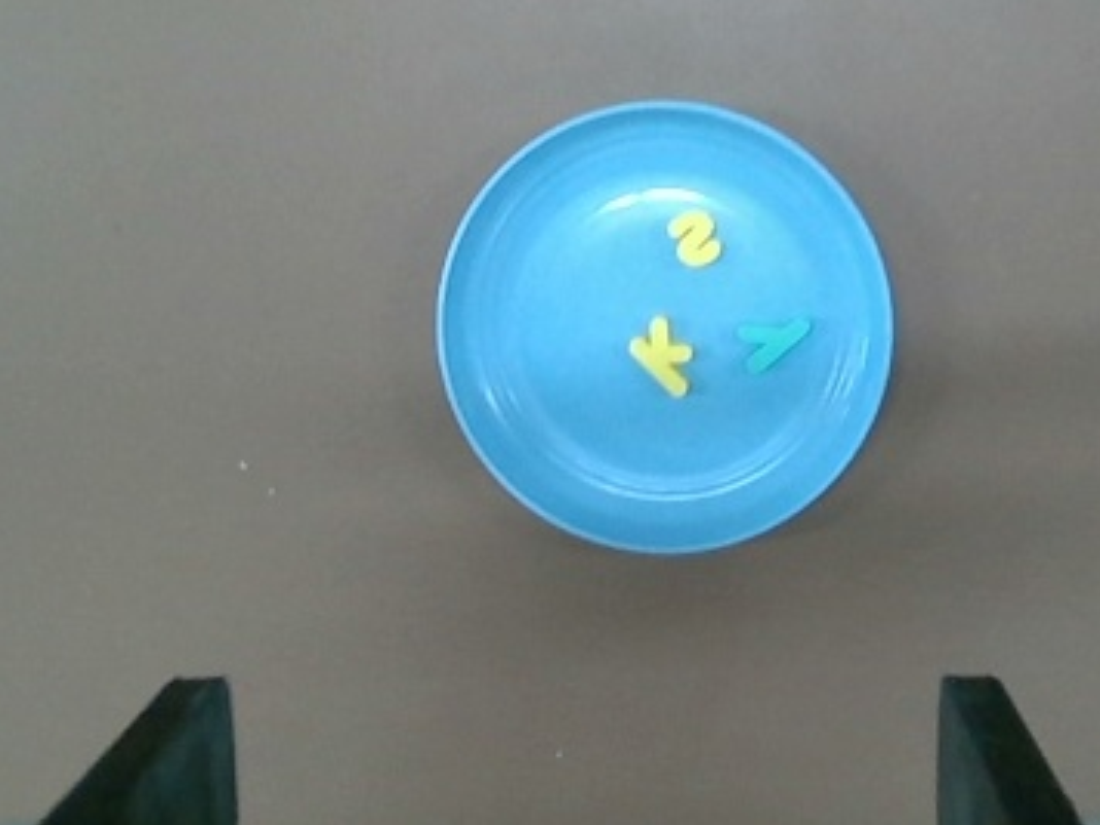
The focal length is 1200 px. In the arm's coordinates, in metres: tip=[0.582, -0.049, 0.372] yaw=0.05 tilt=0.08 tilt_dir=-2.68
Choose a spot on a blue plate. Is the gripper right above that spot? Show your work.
Blue plate: pixel (665, 316)
Going straight down, the gripper lands at: (706, 290)
Error right in the image ≈ -0.019 m
Error up in the image ≈ -0.011 m
Image right, in the arm's axes = (cos(yaw), sin(yaw)) = (cos(0.05), sin(0.05)) = (0.999, 0.050)
Image up, in the arm's axes = (-sin(yaw), cos(yaw)) = (-0.050, 0.999)
Move = error right · image right + error up · image up = -0.019 · (0.999, 0.050) + (-0.011) · (-0.050, 0.999) = (-0.018, -0.012) m
New position = tip + move = (0.582, -0.049) + (-0.018, -0.012) = (0.564, -0.061) m
Distance to move = √((-0.018)² + (-0.012)²) = 0.022 m
Lined up (within 0.02 m)? 0.022 ≥ 0.02, so no
